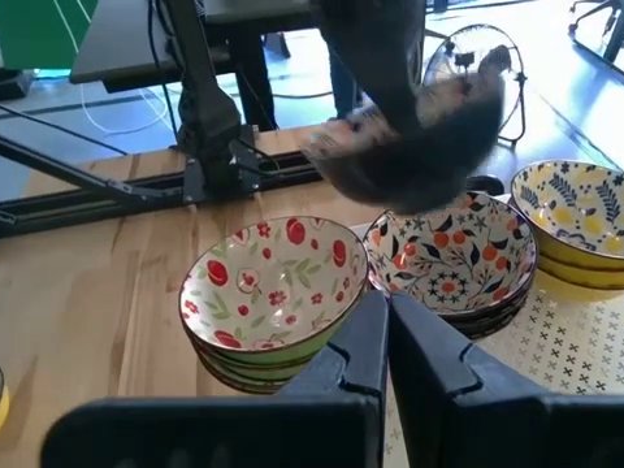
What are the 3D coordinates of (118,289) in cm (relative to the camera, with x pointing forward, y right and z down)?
(61.1, -26.7, 7.7)

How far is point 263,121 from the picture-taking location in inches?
44.63

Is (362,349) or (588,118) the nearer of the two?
(362,349)

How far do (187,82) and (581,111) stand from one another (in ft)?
9.24

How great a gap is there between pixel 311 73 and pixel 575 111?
1807mm

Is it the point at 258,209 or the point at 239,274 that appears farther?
the point at 258,209

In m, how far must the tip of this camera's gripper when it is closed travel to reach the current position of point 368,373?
0.05

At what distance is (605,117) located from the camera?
8.163ft

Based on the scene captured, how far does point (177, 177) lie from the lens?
762 millimetres

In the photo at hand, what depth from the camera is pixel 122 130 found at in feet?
8.63

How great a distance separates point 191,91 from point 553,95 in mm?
2920

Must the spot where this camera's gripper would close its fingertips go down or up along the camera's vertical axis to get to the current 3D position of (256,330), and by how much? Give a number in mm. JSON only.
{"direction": "down", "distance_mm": 47}

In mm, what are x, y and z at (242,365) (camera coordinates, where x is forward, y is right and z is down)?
(243, -39, 75)

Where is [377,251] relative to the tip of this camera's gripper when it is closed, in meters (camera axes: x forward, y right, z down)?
(0.213, 0.030, -0.005)

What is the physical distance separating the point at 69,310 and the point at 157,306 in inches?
4.72

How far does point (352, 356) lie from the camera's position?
69 millimetres

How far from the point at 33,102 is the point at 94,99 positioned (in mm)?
433

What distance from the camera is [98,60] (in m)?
1.04

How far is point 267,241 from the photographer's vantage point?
318 millimetres

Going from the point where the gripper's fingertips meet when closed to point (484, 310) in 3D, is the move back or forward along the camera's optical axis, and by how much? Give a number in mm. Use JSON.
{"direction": "forward", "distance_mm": 140}

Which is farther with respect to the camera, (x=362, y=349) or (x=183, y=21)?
(x=183, y=21)

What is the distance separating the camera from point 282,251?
31.8 centimetres

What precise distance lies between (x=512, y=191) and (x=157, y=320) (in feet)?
1.50

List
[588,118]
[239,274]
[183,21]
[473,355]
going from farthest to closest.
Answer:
1. [588,118]
2. [183,21]
3. [239,274]
4. [473,355]

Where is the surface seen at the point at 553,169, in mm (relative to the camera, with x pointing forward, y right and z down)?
(342, 206, -55)

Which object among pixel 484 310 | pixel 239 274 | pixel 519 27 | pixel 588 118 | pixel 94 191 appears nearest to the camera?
pixel 484 310

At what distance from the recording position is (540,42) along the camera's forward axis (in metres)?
3.35
